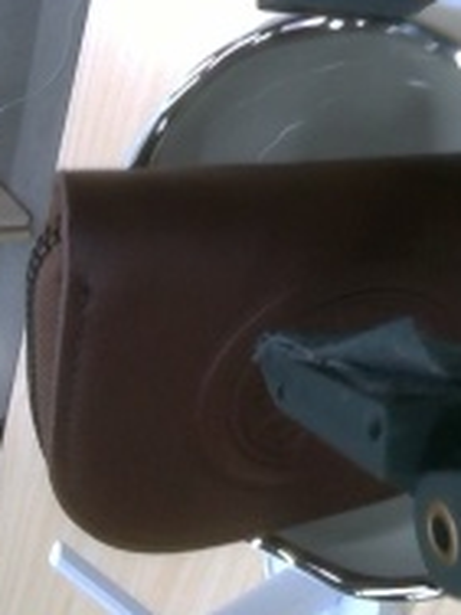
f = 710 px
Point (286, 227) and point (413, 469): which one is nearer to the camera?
point (413, 469)

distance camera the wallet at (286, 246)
approximately 9.6 cm

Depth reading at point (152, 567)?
approximately 39.4 cm

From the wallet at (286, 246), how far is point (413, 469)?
approximately 3.8 cm

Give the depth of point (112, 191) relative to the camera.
approximately 9.1 cm

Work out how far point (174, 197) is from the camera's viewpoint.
approximately 9.4 cm

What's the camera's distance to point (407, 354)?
approximately 8.2 cm

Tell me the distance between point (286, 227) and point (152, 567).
approximately 33.7 cm

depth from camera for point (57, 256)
approximately 9.4 cm

